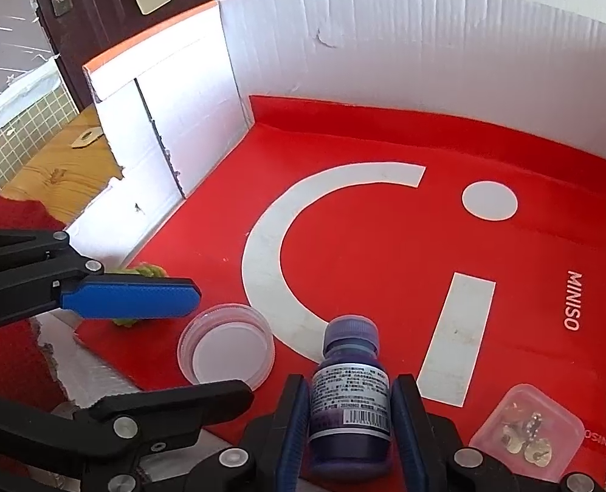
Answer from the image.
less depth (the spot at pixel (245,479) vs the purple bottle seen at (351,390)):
The spot at pixel (245,479).
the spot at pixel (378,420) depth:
4.1 inches.
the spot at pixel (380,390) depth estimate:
4.4 inches.
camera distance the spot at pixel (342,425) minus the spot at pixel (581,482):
1.9 inches.
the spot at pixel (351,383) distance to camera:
4.4 inches.
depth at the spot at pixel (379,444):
3.9 inches.
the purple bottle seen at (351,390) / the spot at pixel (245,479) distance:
1.9 inches.
